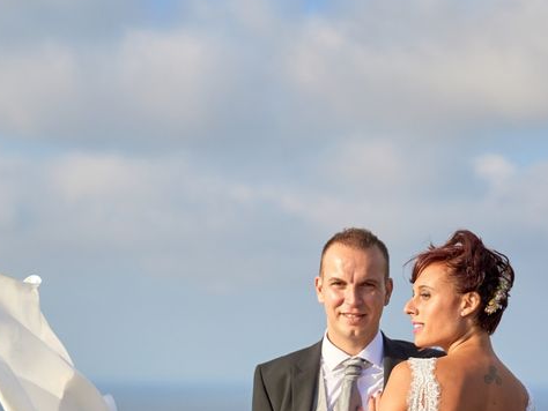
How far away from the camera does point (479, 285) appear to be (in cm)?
488

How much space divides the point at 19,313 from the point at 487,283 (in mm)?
1920

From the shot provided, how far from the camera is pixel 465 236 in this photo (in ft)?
16.2

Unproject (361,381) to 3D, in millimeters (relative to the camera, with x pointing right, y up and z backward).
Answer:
(409, -827, -5787)

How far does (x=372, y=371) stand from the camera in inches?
228

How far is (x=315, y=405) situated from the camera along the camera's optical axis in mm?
5770

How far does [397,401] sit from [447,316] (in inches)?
15.3

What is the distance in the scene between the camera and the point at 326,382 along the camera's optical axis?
5.83 meters

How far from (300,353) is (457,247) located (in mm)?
1302

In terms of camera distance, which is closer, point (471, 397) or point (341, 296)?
point (471, 397)

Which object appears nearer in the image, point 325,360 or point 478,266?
point 478,266

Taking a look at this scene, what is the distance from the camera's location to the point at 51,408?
5.05m

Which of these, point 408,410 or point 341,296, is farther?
point 341,296

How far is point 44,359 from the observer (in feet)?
16.6

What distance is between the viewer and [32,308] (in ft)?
16.8

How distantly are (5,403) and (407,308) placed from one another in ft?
5.45

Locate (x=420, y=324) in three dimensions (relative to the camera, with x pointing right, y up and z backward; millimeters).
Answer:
(584, -478, -4939)

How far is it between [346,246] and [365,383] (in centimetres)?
65

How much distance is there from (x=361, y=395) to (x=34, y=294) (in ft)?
5.34

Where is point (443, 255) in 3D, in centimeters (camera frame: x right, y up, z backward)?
(68, -20, -494)

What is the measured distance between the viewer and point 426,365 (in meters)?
4.79
